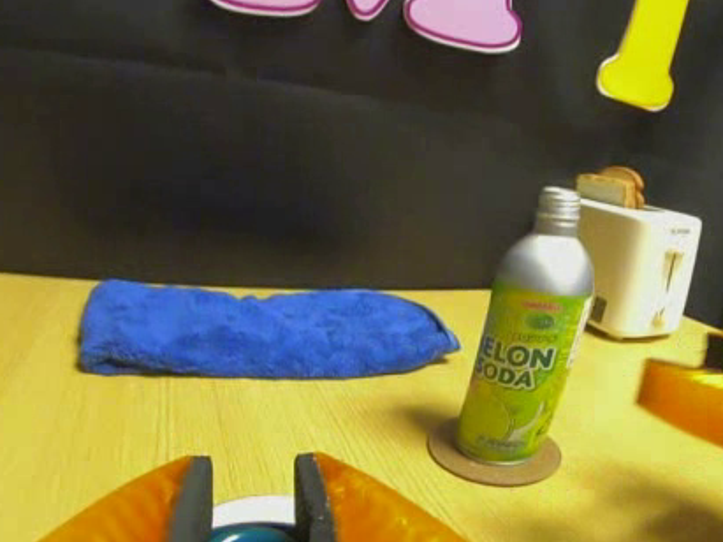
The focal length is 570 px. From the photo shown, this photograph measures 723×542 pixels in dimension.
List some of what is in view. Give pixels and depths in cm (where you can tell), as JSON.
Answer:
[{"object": "white toaster", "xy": [639, 266], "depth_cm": 58.8}, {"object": "water bottle", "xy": [526, 335]}, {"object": "round coaster", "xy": [495, 461], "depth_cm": 34.6}, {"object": "blue towel", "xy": [261, 335], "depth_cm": 46.2}]

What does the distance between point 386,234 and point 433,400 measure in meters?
0.265

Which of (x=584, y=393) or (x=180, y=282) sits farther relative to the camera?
(x=180, y=282)

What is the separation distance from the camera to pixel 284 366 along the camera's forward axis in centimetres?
44.7

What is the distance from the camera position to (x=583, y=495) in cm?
31.6

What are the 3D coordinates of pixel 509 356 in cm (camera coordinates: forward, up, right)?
(32.8, -6.0, 9.0)

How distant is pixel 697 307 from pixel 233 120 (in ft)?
2.870

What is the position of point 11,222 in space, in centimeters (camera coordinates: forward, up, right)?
(48.7, 4.8, -35.6)

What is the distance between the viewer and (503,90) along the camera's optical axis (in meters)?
0.610

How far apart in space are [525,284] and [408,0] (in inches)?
15.17

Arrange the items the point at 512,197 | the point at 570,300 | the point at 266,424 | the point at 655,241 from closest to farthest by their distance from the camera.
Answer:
the point at 570,300 < the point at 266,424 < the point at 655,241 < the point at 512,197

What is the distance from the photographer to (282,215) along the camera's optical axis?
1.926ft

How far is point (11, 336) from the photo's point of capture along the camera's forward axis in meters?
0.410

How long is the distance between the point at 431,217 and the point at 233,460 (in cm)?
42.6

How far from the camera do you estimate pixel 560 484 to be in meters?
0.328

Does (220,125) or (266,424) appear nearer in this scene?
(266,424)

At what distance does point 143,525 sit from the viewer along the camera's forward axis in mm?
102

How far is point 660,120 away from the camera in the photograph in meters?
0.713
